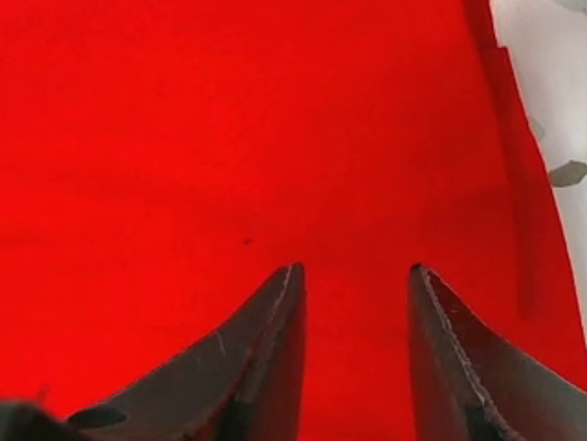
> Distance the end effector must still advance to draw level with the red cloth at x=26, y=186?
60 mm
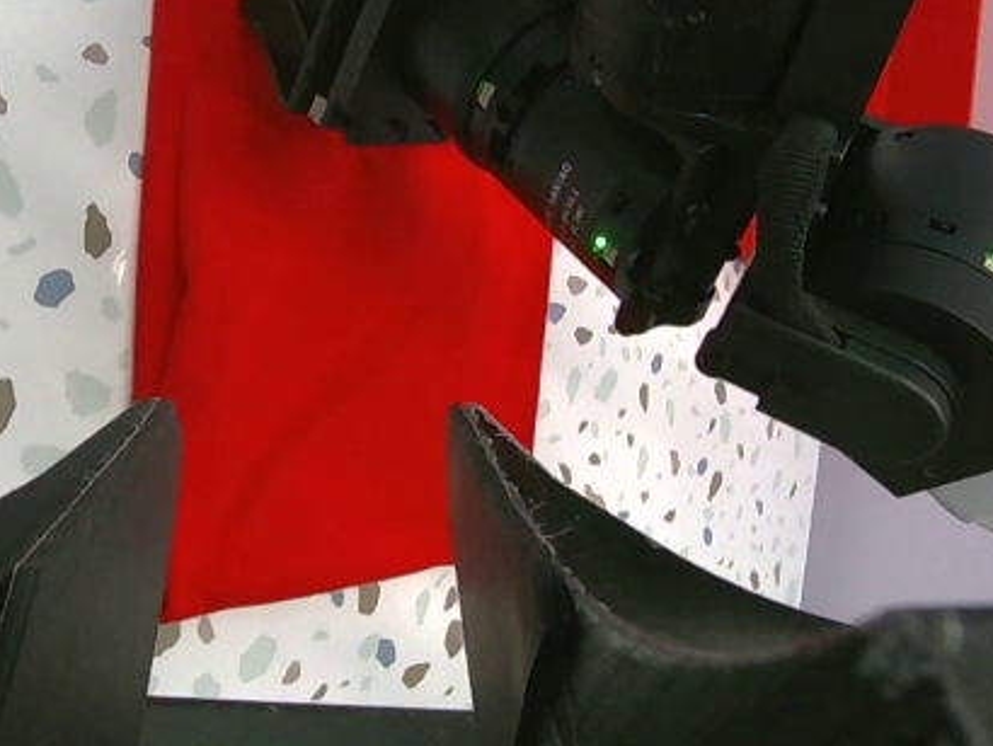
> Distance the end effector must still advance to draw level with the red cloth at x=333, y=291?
187 mm
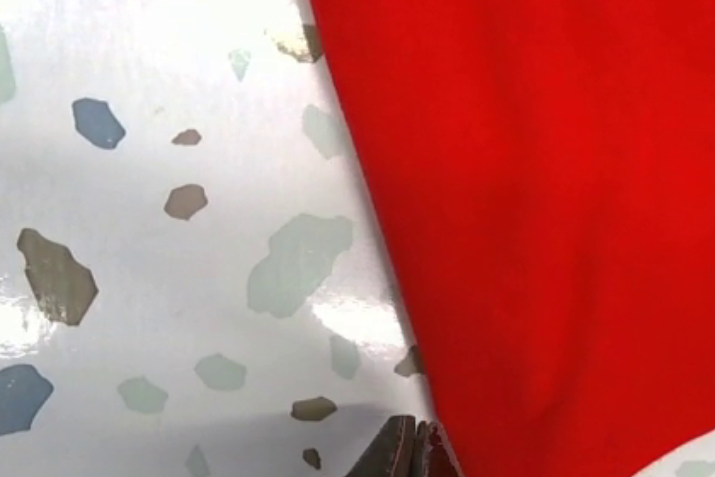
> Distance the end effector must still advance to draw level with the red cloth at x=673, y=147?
68 mm
